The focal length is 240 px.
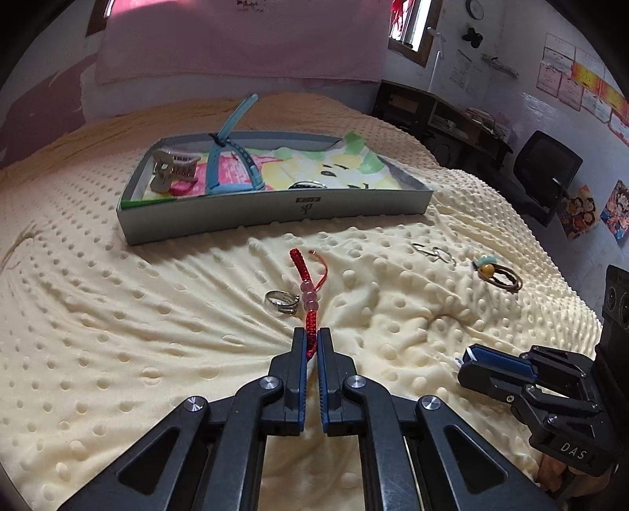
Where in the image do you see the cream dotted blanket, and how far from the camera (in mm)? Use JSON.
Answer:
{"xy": [118, 334], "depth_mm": 109}

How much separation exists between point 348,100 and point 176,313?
4.197 ft

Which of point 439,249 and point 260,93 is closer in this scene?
point 439,249

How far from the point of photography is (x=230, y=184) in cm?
21.1

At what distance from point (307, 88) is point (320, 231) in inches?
41.96

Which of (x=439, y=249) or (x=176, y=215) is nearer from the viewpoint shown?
(x=176, y=215)

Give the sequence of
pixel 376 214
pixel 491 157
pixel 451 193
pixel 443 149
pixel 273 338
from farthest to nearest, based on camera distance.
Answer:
pixel 491 157
pixel 443 149
pixel 451 193
pixel 376 214
pixel 273 338

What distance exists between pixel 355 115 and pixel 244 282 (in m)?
0.766

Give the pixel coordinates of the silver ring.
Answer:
[280,302]

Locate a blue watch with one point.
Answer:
(232,157)

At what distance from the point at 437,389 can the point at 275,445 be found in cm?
9.5

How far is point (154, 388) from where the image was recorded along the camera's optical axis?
9.8 centimetres

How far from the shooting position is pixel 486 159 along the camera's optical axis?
3.901 feet

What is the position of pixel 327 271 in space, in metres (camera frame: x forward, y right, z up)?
(0.168, 0.011, 0.002)

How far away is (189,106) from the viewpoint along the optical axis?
2.293 feet

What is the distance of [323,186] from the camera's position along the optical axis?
0.282 m

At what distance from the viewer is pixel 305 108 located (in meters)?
0.671

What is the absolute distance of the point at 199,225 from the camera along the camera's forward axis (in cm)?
17.7

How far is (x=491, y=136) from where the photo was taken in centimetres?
100.9

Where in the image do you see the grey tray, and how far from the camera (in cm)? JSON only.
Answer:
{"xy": [275, 208], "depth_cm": 19.8}

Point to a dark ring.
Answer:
(307, 185)

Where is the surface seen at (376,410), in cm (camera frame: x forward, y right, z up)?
(6.3, 2.0, -4.2)
